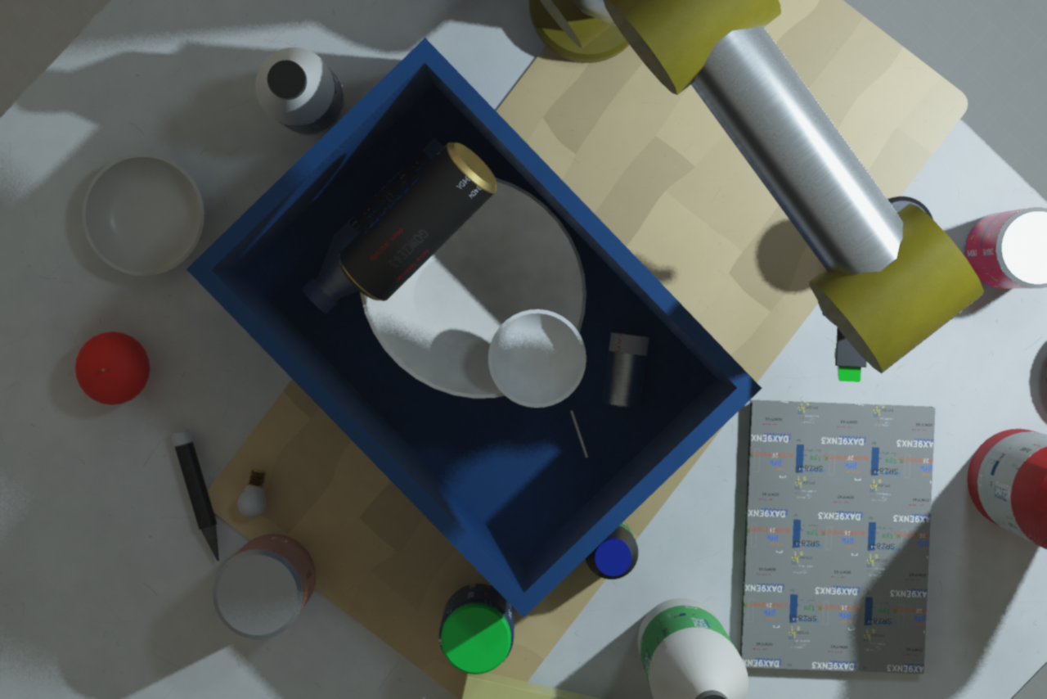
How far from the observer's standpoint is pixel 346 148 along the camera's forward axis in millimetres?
1601

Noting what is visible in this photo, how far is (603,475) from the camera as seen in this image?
1.726 metres

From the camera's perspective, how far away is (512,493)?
1.727 m

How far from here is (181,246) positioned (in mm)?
1713

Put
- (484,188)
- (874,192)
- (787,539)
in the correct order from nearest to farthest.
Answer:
1. (874,192)
2. (484,188)
3. (787,539)

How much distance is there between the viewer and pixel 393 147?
1.717m

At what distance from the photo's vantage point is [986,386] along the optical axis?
172.9cm

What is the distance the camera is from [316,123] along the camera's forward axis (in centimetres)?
164.1

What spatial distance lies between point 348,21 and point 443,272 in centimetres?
24.0

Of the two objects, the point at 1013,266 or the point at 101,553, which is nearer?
the point at 1013,266

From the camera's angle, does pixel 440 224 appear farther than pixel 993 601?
No

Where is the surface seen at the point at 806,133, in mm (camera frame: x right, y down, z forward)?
(178, -136, 1251)

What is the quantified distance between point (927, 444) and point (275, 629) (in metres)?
0.578

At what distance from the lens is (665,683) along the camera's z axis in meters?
1.529

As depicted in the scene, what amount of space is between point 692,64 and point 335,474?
0.630m

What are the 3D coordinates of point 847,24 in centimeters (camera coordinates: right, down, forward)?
(28.0, -28.1, 171.7)

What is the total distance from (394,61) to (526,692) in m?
0.555
